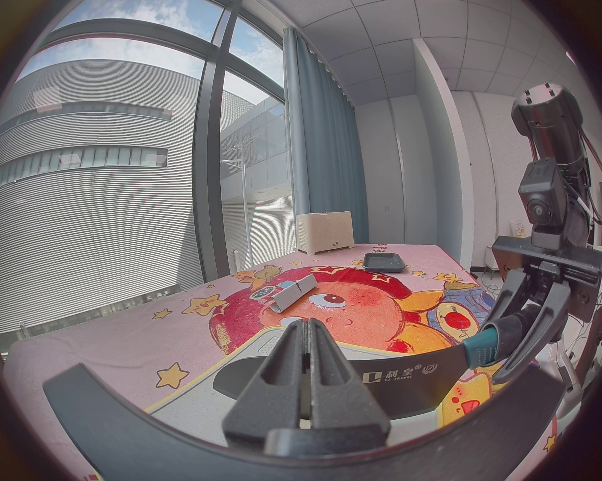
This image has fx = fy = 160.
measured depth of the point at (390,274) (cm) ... 35.5
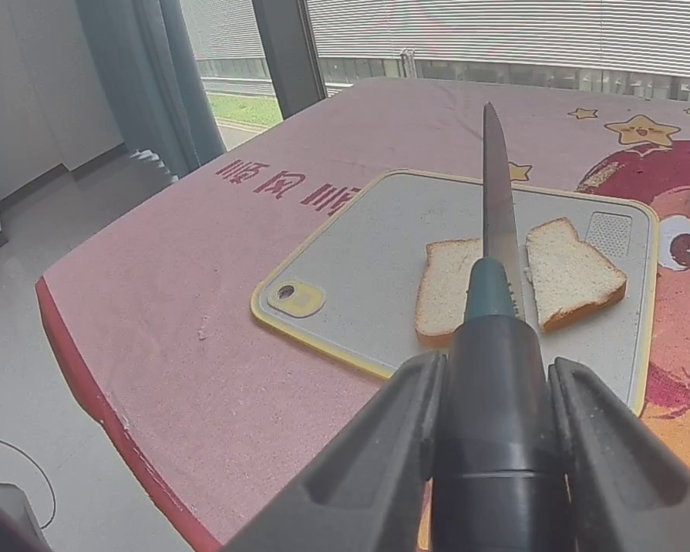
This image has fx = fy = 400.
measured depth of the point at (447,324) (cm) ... 22.4
